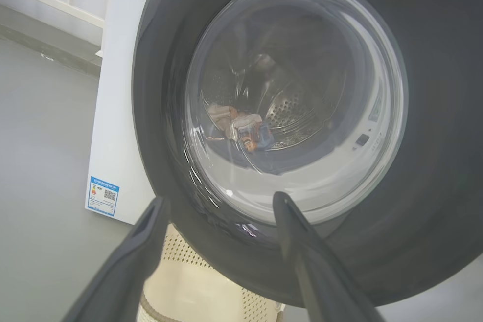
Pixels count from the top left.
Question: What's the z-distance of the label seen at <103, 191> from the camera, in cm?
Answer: 61.2 cm

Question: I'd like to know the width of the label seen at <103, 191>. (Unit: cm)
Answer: 7.4 cm

